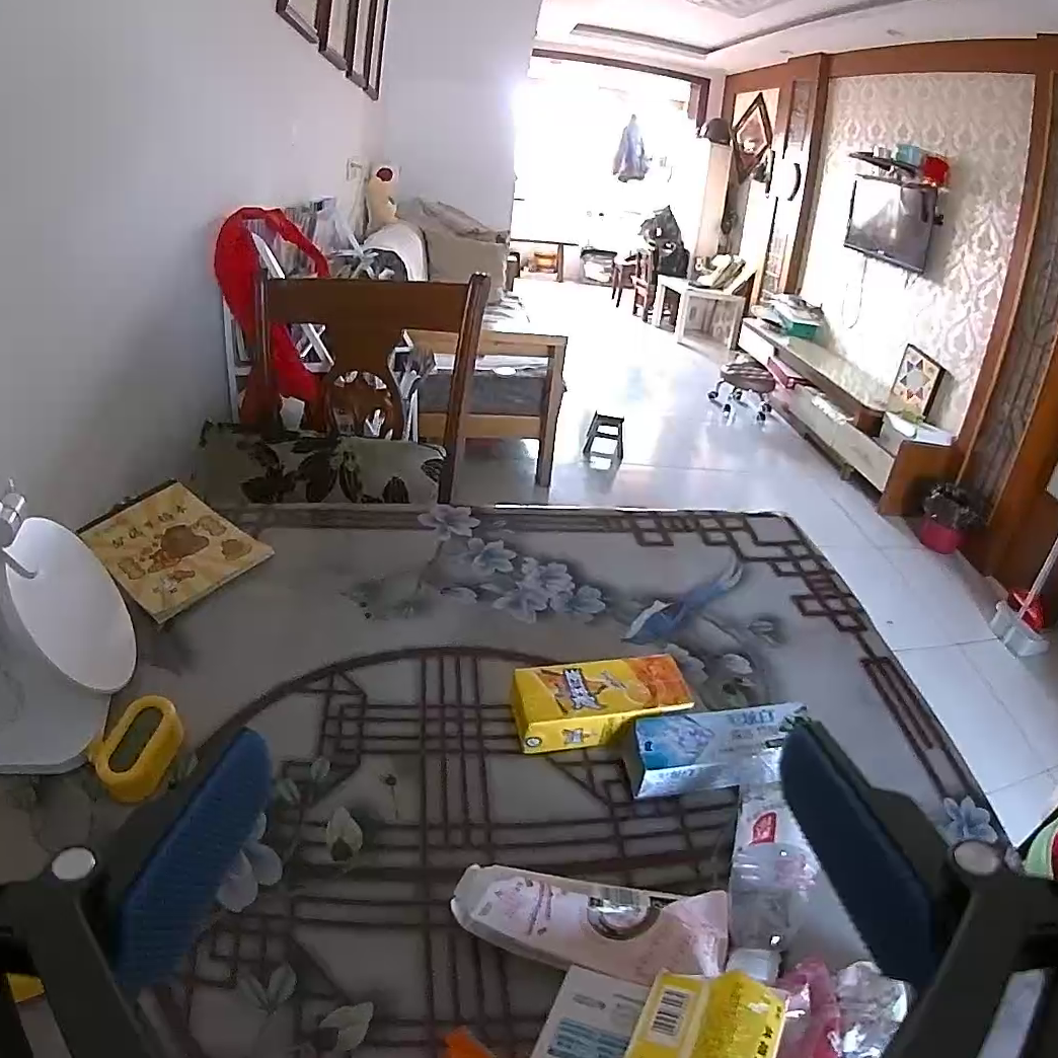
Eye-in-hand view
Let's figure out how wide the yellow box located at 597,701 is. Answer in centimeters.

6.5 centimeters

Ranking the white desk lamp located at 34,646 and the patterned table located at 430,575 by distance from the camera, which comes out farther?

the patterned table

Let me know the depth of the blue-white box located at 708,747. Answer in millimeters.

420 millimeters

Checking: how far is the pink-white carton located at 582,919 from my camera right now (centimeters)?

29.3 centimeters

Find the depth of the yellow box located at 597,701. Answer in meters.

0.451 meters

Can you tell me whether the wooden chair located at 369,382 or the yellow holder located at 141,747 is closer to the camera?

the yellow holder

